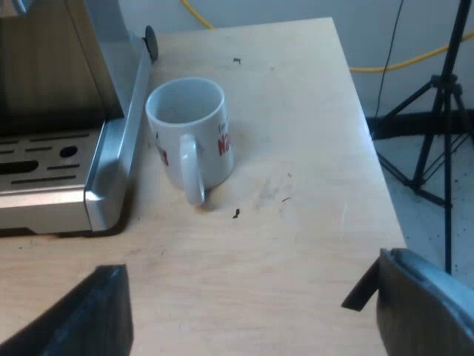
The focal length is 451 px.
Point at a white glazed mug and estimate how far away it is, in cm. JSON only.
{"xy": [189, 133], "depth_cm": 44.1}
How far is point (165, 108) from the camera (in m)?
0.488
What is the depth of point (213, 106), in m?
0.488
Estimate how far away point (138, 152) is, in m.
0.555
